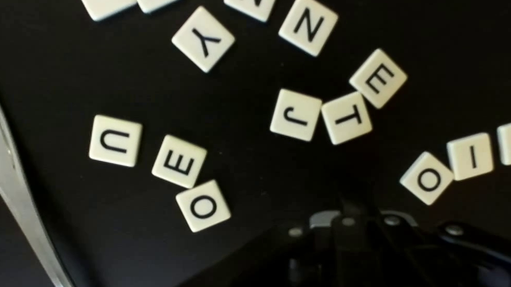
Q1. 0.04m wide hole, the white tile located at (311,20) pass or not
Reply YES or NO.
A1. YES.

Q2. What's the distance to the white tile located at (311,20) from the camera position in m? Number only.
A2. 0.16

